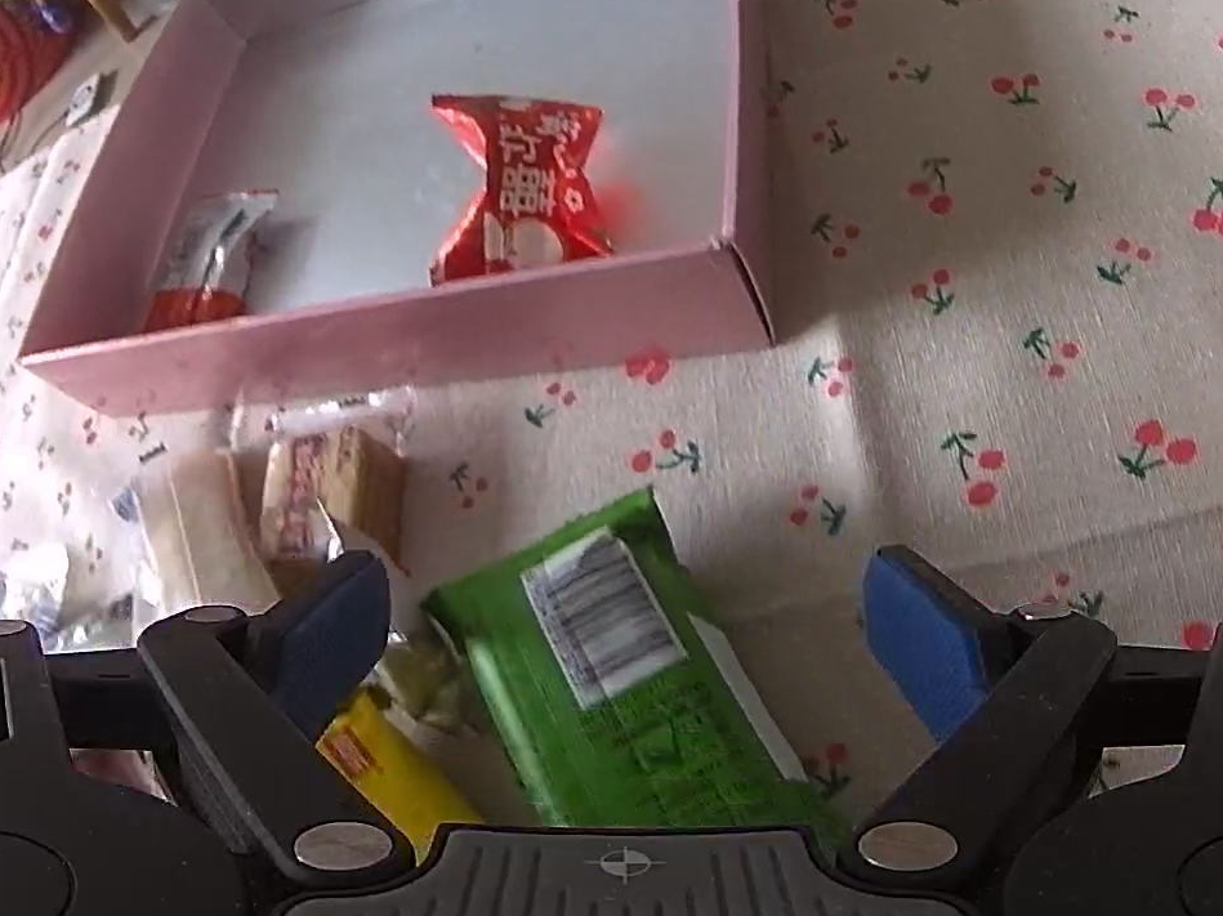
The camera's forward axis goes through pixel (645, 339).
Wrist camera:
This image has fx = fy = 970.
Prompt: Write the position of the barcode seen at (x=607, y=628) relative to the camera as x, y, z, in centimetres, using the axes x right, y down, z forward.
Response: -0.4, 5.4, 17.1

